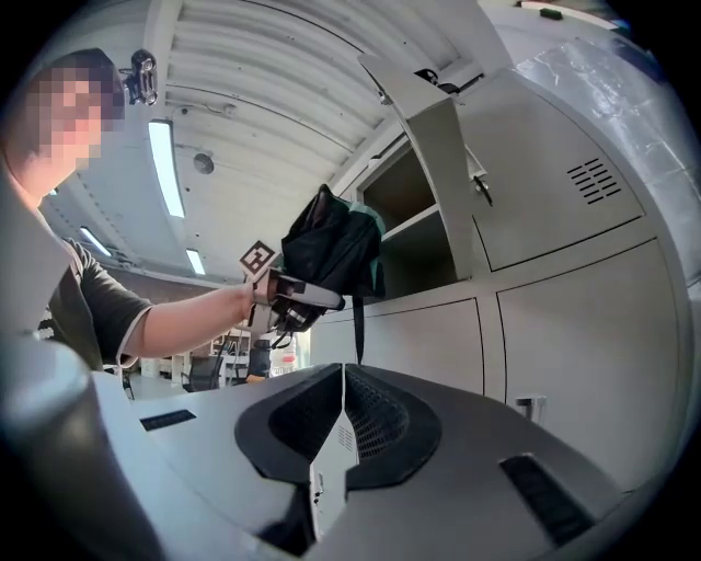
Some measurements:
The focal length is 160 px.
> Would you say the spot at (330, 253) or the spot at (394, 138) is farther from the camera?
spot at (394, 138)
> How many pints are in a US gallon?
Eight pints
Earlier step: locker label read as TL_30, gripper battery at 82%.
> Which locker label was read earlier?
The locker label read earlier was TL_30.
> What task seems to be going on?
Someone seems to be moving a dark fabric item, perhaps a bag, into or out of an open locker.
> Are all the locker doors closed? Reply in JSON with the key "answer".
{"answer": "no"}
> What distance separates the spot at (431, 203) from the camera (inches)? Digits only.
21.5
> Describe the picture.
A fisheye view shows a person with a blurred face and a hand-held device gripping a dark fabric item beside an open grey locker, in a room with a ribbed white ceiling and strip lights.
